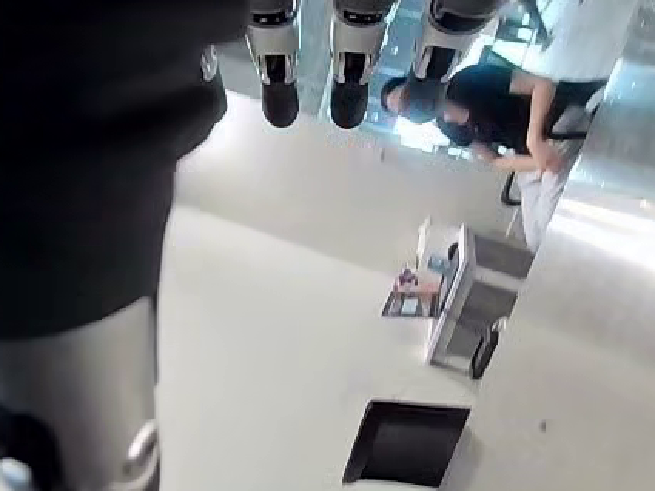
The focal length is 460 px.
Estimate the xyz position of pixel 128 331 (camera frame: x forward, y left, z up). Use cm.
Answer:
(6.7, 2.9, -1.3)

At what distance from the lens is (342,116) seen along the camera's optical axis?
0.19 meters

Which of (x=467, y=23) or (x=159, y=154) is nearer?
(x=159, y=154)

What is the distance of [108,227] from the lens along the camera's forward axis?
57 mm

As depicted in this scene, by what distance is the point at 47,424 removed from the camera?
0.07 m

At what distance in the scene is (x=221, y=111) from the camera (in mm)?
64

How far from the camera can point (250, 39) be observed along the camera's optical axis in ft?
0.49

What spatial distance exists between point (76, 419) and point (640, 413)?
10.41 inches

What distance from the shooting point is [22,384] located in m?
0.06

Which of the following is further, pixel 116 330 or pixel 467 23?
pixel 467 23

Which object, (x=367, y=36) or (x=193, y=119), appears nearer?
(x=193, y=119)

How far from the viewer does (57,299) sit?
59 millimetres

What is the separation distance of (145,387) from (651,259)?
29.5cm

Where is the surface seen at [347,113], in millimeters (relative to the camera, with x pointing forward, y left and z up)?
(187, -8, 54)

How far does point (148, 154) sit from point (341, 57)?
0.13 meters

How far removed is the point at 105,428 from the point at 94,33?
5.7cm

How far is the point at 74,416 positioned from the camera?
67 millimetres

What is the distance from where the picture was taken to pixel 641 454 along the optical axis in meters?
0.23

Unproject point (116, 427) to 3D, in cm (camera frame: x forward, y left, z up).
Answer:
(7.1, 3.3, -2.8)

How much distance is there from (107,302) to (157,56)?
1.33 inches
